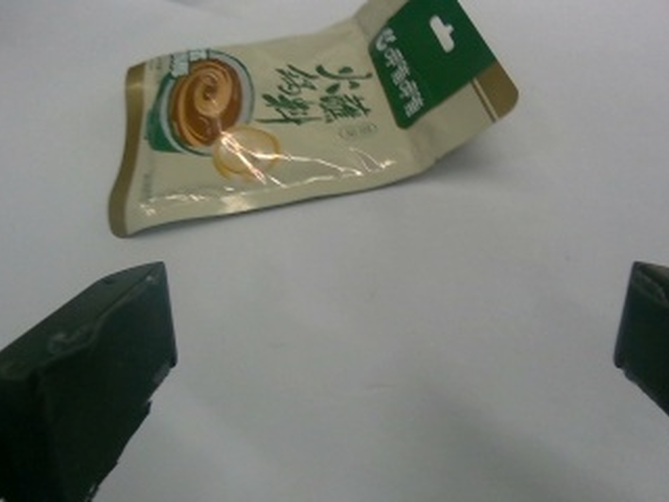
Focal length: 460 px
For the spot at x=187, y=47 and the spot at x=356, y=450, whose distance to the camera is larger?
The spot at x=187, y=47.

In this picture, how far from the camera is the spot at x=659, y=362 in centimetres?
7.5 centimeters.

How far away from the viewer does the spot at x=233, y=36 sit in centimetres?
28.7 centimeters.

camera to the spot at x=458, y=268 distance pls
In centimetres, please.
16.9 centimeters.

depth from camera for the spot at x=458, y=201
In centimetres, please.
18.8 centimeters.

